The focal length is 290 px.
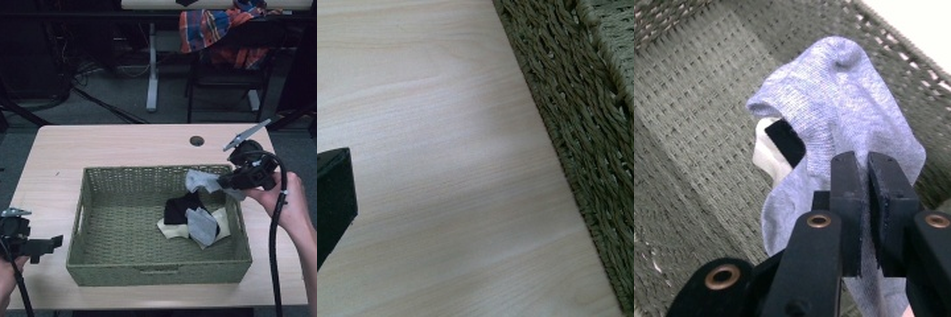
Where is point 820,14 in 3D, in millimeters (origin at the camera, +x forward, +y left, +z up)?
(286, -29, 145)

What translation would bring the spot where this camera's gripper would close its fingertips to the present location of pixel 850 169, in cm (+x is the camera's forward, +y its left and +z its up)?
(-1.6, 0.7, 0.3)

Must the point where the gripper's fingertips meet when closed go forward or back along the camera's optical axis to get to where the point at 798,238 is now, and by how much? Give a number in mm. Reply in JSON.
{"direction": "back", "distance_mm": 43}

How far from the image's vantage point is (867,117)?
13.1 cm

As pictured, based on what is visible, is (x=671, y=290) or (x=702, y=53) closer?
(x=671, y=290)

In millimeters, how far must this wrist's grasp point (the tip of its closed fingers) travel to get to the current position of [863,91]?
52

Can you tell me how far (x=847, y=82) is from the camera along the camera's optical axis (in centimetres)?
13.8

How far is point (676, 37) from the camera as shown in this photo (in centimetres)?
37.7

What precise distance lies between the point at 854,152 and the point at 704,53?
0.305m

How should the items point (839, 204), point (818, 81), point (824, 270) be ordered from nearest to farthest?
point (824, 270), point (839, 204), point (818, 81)

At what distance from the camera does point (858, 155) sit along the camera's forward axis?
0.121m

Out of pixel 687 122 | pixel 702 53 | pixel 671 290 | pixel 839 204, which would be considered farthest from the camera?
pixel 702 53

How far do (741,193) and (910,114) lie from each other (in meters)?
0.191

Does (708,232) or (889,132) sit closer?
(889,132)

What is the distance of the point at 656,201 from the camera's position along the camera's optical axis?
32.5 cm

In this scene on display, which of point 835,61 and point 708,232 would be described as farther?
point 708,232

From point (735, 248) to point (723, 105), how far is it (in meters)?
0.160

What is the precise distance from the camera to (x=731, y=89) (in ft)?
1.144

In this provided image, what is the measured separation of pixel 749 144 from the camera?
0.328 meters

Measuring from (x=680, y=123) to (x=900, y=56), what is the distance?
0.813 ft

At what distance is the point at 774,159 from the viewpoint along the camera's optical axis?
0.299m

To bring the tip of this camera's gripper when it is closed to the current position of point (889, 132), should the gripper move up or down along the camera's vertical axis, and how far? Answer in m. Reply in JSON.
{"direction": "up", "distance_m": 0.019}

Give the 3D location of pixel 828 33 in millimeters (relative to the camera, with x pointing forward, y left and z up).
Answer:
(296, -38, 130)

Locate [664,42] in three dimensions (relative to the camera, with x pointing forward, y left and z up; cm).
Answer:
(37.8, 15.4, 14.2)

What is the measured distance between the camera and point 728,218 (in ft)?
1.011

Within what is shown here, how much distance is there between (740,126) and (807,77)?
0.214 metres

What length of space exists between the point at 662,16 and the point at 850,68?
306 mm
